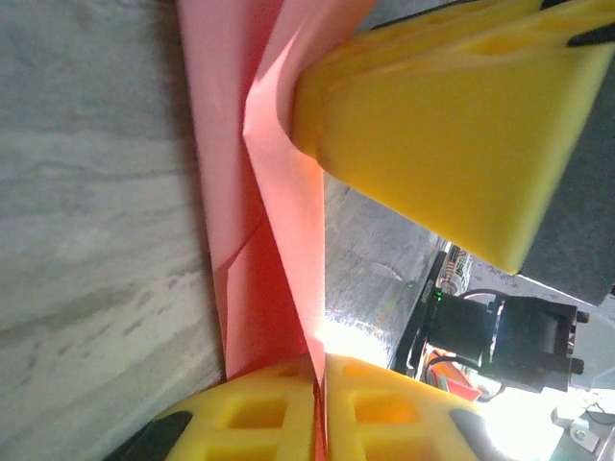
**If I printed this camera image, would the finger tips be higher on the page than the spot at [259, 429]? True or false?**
True.

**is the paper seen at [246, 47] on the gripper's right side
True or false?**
False.

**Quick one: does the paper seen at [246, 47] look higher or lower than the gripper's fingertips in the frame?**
Higher.

